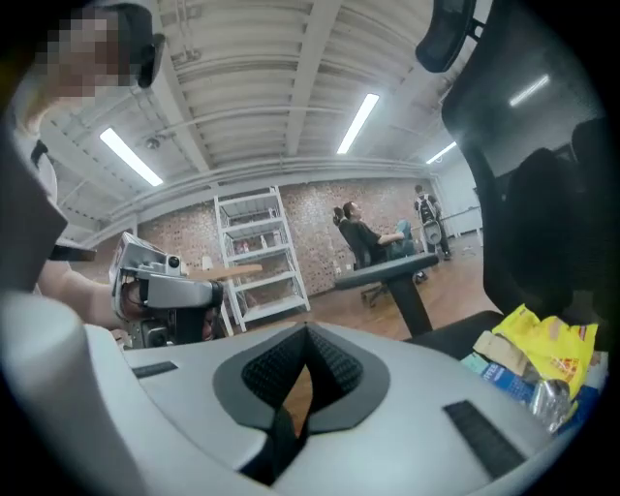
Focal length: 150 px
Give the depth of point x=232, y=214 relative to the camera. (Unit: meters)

2.489 m.

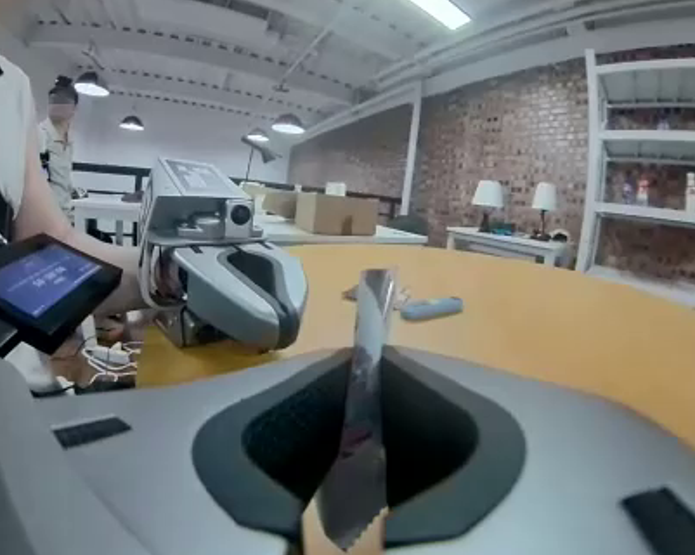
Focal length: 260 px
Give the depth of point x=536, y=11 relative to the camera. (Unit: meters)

1.076 m.

